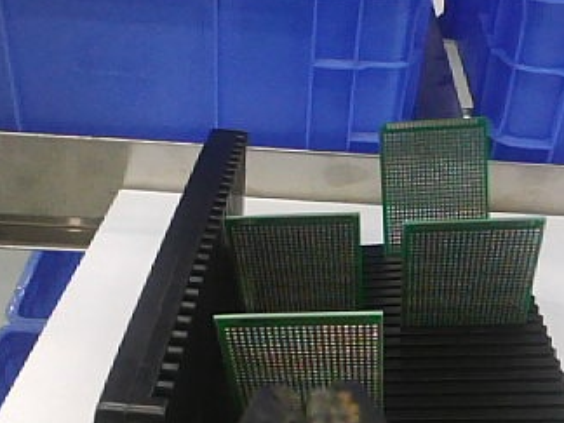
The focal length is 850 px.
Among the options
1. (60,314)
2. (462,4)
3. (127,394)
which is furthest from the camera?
(462,4)

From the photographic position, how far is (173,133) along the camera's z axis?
2.006 ft

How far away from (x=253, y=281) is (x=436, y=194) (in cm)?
13.2

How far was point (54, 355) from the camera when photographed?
430mm

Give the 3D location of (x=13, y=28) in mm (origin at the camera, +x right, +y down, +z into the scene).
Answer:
(-175, -119, 571)

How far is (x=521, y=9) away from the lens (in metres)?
0.55

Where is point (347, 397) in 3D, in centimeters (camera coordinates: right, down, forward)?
(0.9, 2.5, 11.5)

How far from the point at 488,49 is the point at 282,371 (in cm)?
37.8

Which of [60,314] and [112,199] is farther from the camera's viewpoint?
[112,199]

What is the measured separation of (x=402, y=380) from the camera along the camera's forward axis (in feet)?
1.23

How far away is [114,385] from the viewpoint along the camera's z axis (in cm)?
25.9

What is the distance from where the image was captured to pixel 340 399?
0.377ft

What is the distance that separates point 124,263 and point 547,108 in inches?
11.98

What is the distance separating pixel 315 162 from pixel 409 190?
0.457 ft

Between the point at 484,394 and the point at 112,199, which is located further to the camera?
the point at 112,199

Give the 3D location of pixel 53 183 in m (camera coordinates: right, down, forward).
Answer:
(-0.164, -0.020, 0.621)

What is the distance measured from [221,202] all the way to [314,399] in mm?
275

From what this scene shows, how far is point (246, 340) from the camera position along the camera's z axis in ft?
1.01

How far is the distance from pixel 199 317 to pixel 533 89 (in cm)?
35.9

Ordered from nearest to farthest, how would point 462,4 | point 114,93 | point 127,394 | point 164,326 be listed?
1. point 127,394
2. point 164,326
3. point 114,93
4. point 462,4

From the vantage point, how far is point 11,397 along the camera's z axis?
1.311ft

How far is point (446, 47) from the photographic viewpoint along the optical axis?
31.14 inches

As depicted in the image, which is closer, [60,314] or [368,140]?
[60,314]
